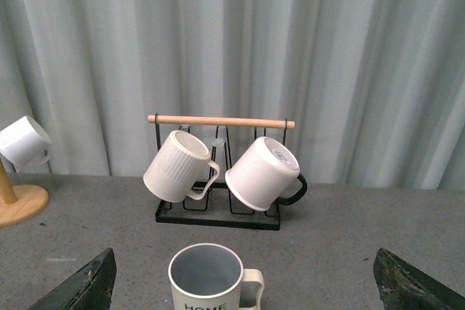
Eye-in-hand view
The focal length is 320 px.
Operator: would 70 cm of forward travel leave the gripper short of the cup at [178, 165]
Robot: No
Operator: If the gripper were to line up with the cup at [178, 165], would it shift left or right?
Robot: left
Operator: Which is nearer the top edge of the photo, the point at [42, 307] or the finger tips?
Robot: The finger tips
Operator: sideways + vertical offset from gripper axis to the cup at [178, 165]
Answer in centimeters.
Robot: 6.4 left, then 14.9 down
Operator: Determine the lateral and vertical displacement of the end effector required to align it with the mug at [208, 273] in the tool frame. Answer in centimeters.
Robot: 1.5 left, then 23.2 down
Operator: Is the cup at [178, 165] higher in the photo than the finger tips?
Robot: Yes
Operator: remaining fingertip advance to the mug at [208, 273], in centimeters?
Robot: 22.0
